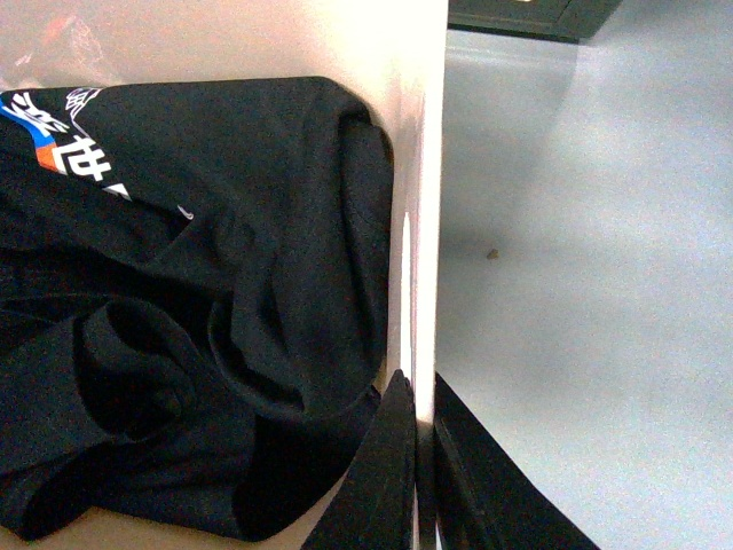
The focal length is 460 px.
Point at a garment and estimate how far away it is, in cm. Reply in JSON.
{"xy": [139, 338], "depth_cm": 25.9}
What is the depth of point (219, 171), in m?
0.241
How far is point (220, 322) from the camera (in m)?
0.252
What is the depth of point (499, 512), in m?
0.063
